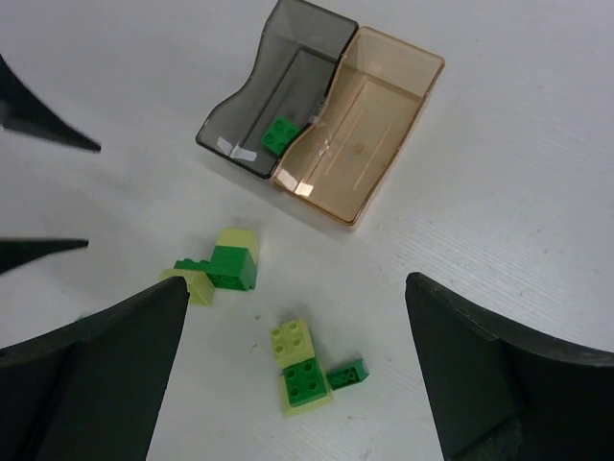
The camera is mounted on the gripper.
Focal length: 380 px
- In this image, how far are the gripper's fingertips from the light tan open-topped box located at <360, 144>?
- 26 cm
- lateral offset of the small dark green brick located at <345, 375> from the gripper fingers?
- 4 cm to the right
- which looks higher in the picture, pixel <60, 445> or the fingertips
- the fingertips
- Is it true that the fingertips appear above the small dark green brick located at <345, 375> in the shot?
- yes
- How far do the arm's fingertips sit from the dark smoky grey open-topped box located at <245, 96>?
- 27 cm
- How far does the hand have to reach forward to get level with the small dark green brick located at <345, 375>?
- 4 cm
